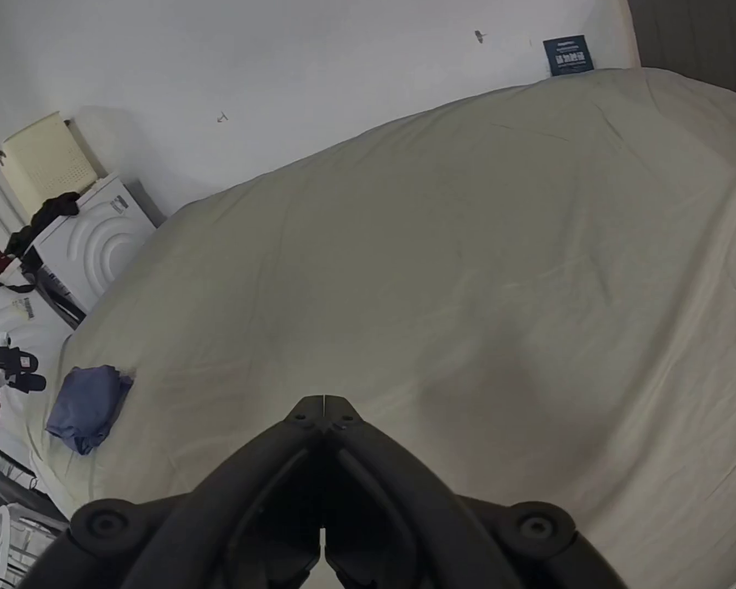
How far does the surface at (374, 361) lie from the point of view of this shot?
30.3cm
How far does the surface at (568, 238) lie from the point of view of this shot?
30.8cm
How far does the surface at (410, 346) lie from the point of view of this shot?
30.1cm
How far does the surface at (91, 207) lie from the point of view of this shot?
89.1cm
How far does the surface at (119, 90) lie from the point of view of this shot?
84.1cm
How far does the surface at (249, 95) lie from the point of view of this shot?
90.6cm
